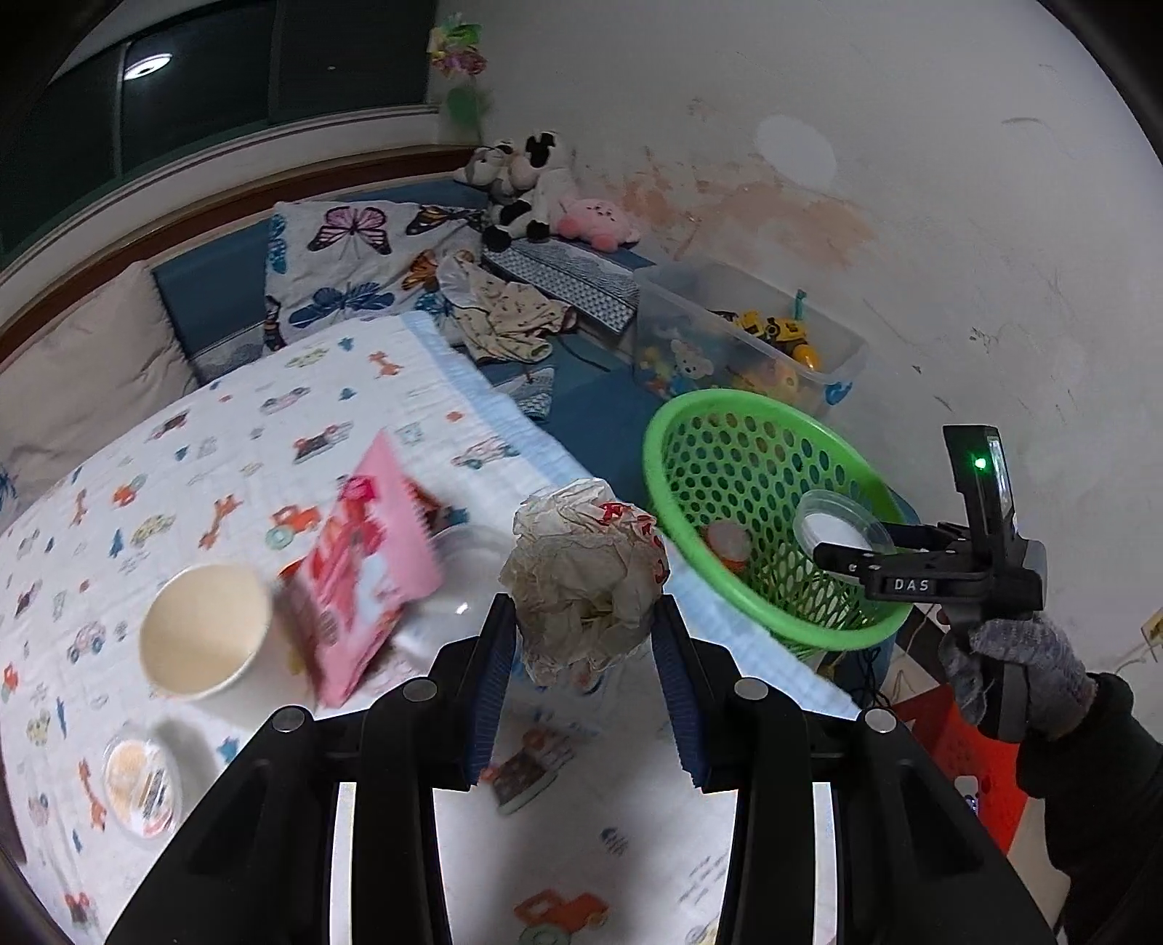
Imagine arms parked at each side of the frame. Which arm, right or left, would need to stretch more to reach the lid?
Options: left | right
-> left
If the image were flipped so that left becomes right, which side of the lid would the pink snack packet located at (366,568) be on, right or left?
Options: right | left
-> right
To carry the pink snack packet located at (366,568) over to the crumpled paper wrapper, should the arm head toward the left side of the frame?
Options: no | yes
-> no
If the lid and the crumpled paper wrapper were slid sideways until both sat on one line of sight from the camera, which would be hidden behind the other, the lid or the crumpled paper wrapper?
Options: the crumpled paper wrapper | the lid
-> the lid
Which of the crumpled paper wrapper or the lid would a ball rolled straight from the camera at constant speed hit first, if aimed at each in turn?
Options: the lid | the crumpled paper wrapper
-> the crumpled paper wrapper
